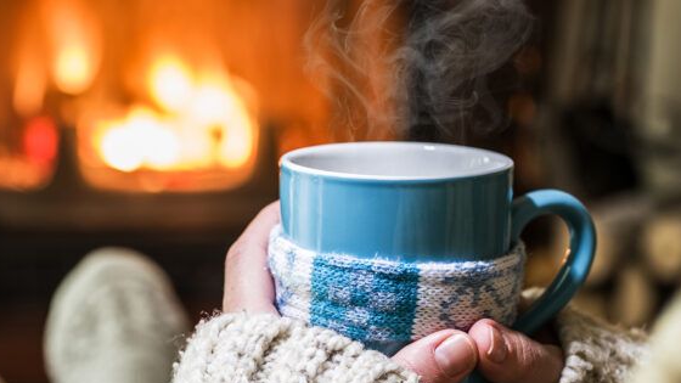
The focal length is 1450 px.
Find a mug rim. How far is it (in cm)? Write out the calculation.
Location: (428, 146)
Endpoints: (280, 161), (511, 163)
Span in the image = sqrt((511 - 280)^2 + (163 - 161)^2) = 231 px
Physical span: about 8.5 cm
Distance = focal length * physical span / span in the image = 1450 * 8.5 / 231 = 53.4 cm
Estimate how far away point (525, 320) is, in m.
0.549
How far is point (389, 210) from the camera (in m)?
0.500
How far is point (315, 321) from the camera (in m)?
0.514
